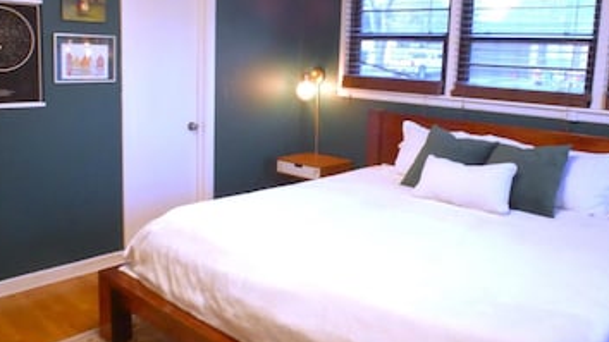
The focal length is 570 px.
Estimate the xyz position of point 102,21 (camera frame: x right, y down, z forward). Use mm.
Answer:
(-1253, -929, 3514)

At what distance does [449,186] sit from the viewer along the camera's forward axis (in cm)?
310

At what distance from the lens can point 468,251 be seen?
92.4 inches

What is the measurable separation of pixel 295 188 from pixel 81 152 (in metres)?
1.38

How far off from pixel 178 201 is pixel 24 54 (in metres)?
1.51

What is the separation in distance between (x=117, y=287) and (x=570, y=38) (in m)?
2.92

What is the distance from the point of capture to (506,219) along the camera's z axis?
2.86 meters

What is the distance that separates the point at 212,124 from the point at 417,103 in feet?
4.99

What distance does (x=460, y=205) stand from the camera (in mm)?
3060

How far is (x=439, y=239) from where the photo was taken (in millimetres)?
2489

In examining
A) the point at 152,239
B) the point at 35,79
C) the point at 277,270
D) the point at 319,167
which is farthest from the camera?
the point at 319,167

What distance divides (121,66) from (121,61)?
1.3 inches

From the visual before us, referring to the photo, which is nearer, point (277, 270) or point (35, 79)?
point (277, 270)

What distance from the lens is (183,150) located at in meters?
4.19

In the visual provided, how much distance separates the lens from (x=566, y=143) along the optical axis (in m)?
3.39

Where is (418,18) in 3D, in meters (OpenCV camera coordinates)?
(0.83, -1.11, 4.11)

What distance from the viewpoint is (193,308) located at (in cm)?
242

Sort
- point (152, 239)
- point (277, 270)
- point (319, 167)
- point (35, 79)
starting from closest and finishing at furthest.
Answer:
point (277, 270), point (152, 239), point (35, 79), point (319, 167)

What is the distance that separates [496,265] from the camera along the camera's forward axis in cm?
220

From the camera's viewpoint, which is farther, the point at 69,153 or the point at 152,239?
the point at 69,153

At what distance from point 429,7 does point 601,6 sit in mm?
1146

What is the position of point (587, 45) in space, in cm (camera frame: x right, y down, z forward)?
(168, -75, 337)

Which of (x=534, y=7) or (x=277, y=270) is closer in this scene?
(x=277, y=270)
